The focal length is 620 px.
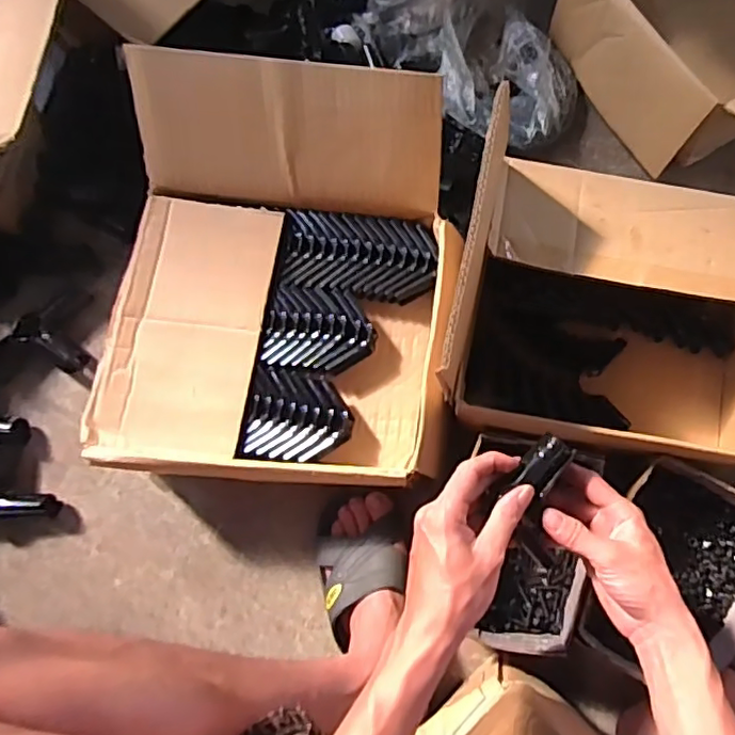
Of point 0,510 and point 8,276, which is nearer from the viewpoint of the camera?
point 0,510

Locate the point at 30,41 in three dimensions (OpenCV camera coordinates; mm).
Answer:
(-316, -323, 689)

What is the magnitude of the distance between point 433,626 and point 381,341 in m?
0.327

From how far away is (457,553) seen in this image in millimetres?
442

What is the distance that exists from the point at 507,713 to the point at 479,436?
0.249m

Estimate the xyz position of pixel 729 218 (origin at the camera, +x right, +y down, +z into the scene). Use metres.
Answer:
(0.374, -0.154, 0.573)

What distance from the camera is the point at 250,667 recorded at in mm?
531

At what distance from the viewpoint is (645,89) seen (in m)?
0.688

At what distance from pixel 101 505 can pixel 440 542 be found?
47.4 centimetres

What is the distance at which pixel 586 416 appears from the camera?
0.671 m

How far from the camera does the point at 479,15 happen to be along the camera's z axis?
82.9cm

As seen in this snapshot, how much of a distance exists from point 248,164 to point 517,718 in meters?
0.588

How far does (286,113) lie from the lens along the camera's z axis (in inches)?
24.96

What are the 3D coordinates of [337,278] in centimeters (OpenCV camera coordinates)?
(-2.2, -9.5, 68.4)

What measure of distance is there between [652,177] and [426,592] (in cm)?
58.2

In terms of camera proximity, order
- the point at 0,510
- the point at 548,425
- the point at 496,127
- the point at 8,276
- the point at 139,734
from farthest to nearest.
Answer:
the point at 8,276 → the point at 0,510 → the point at 548,425 → the point at 496,127 → the point at 139,734

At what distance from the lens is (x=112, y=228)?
0.841m

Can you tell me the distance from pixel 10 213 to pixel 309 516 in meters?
0.503

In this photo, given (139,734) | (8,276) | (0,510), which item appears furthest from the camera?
(8,276)

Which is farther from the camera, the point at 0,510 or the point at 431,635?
the point at 0,510

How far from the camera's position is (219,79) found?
0.633 meters

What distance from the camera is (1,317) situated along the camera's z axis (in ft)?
2.835

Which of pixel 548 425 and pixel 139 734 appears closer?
pixel 139 734
